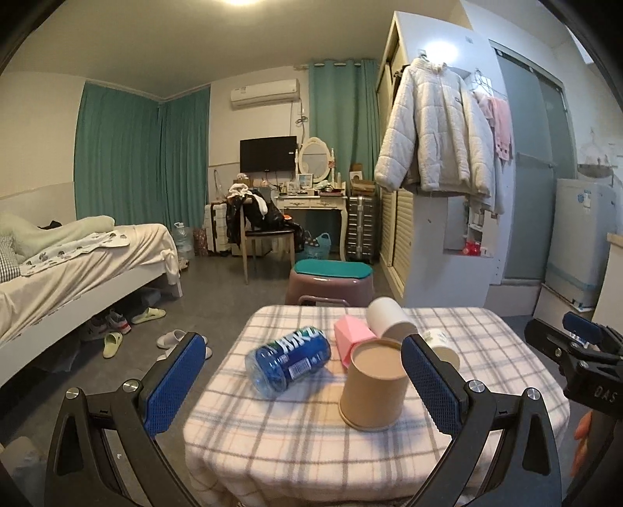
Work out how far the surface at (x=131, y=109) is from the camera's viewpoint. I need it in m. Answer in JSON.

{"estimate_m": 2.21}

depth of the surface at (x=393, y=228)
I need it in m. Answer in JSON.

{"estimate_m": 2.03}

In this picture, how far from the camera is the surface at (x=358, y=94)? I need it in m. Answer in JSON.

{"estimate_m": 2.31}

